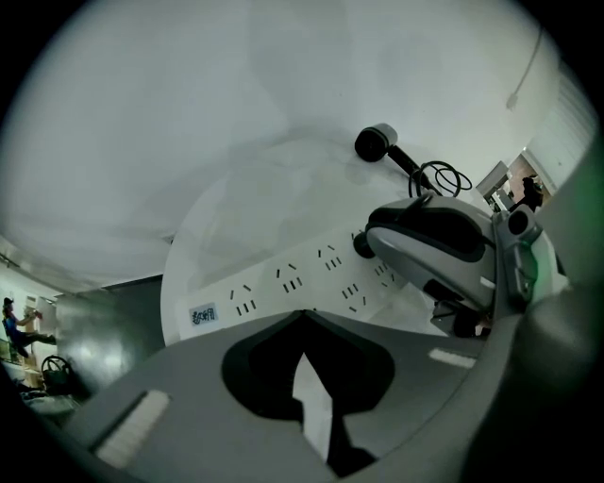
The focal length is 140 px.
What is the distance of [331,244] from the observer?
0.148 m

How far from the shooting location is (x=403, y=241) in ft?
0.246

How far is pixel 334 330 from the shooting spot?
7.5 centimetres

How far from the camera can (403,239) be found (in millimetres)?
76

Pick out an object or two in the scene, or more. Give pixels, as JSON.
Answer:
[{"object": "white power strip", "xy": [284, 278]}]

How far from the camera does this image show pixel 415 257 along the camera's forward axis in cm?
6.6

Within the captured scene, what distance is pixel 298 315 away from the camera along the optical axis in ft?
0.323
